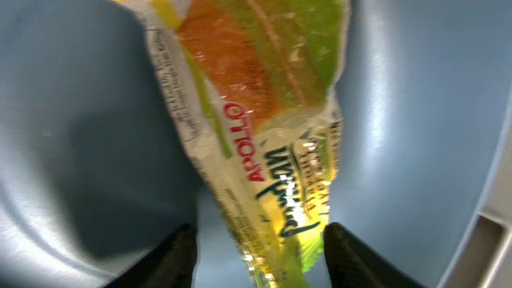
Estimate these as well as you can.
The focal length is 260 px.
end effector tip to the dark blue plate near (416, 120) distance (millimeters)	82
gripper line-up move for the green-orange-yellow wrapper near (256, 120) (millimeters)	0 right, then 43 up
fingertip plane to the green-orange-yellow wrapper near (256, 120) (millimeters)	5
